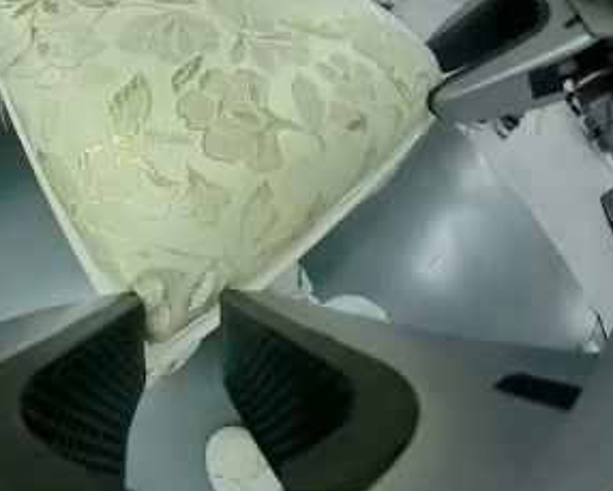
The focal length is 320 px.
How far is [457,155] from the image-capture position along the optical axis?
744 mm

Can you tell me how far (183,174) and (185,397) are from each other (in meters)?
0.36

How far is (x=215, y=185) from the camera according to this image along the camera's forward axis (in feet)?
0.39

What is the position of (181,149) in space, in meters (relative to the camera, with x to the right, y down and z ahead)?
(-0.046, -0.035, 0.112)

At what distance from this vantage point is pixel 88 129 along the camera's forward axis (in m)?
0.10

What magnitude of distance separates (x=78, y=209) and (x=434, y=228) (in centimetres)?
63.9

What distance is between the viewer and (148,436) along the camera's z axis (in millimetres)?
364

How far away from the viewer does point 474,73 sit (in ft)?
0.58

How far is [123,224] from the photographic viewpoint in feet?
0.33

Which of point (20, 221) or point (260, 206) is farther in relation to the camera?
point (20, 221)

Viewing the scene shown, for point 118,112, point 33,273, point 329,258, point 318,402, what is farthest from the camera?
point 329,258

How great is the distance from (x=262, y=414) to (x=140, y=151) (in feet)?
0.32

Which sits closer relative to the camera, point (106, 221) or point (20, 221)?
point (106, 221)

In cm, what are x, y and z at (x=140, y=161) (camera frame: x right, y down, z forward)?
(-6.0, -2.9, 10.5)

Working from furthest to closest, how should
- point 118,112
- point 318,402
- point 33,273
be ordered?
point 33,273
point 118,112
point 318,402

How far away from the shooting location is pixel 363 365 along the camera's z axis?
2.91 inches

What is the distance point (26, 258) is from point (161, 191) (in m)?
0.40

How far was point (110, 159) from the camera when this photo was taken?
100mm

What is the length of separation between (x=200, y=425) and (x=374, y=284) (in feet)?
1.08

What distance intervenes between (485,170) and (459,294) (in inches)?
12.63

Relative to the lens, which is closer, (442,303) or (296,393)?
(296,393)

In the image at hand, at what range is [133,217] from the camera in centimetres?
10.3

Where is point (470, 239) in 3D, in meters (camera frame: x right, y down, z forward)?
(0.327, 0.000, 0.678)
